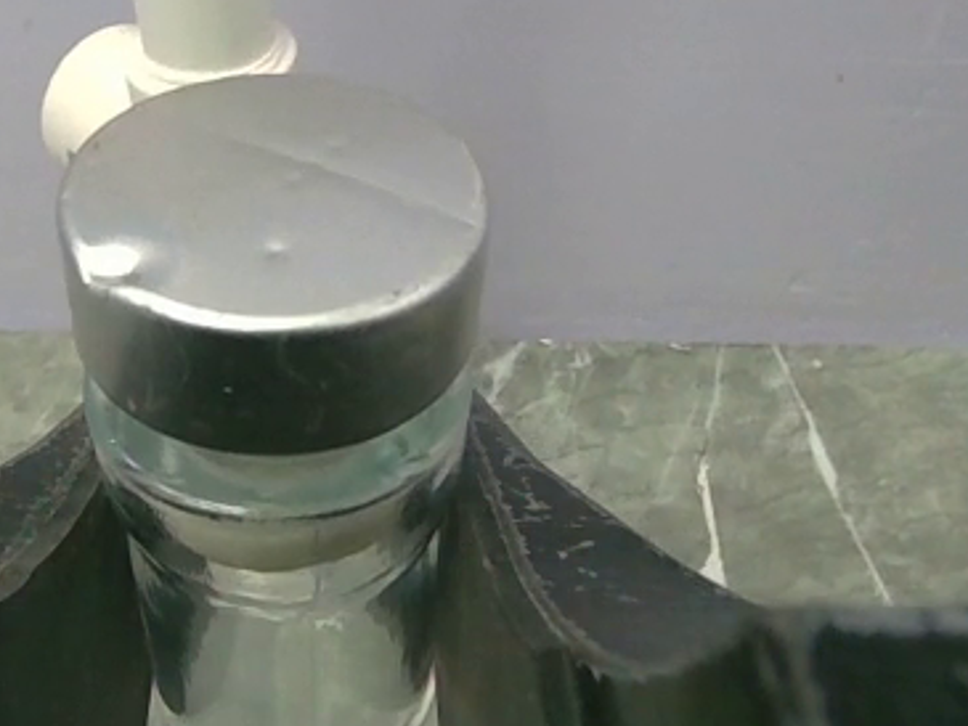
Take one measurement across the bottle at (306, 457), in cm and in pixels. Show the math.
Real size ≈ 3.1 cm
Opposite edges: (106, 486), (463, 435)
Apparent size = √((463 - 106)² + (486 - 435)²) = 361 px
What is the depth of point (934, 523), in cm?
33.6
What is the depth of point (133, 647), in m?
0.113
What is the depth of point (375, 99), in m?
0.099
